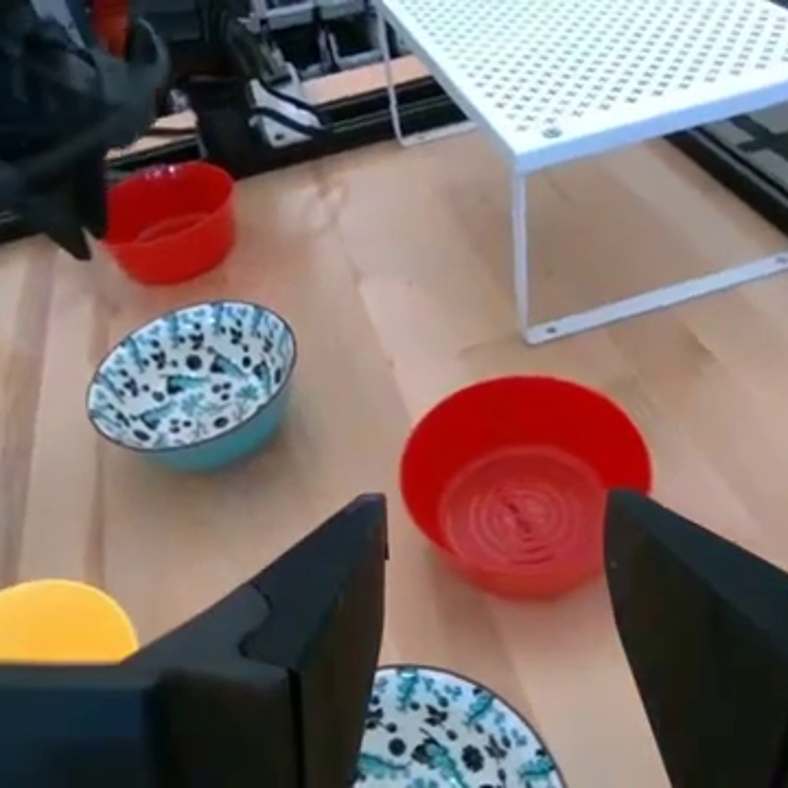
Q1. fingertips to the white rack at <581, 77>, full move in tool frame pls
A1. right by 0.082 m, then up by 0.087 m, then forward by 0.358 m

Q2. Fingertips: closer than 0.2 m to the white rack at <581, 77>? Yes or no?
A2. no

